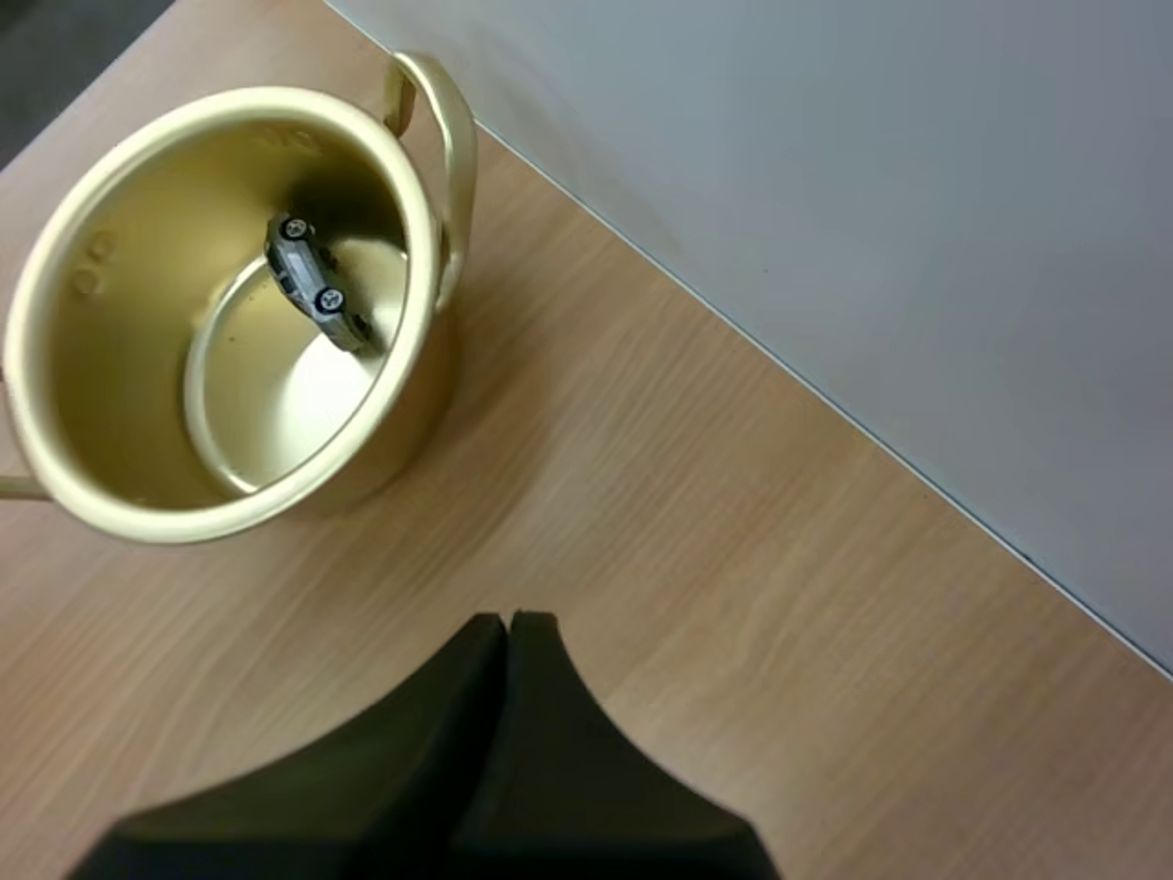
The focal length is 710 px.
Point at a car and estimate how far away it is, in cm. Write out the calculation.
Pixel: (316, 281)
Endpoints: (276, 219), (352, 353)
Apparent size = sqrt((352 - 276)^2 + (353 - 219)^2) = 154 px
Real size ≈ 6.1 cm
Distance from the camera = focal length * real size / apparent size = 710 * 6.1 / 154 = 28.1 cm
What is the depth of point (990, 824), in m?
0.21
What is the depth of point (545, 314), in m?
0.29
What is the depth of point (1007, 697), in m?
0.22
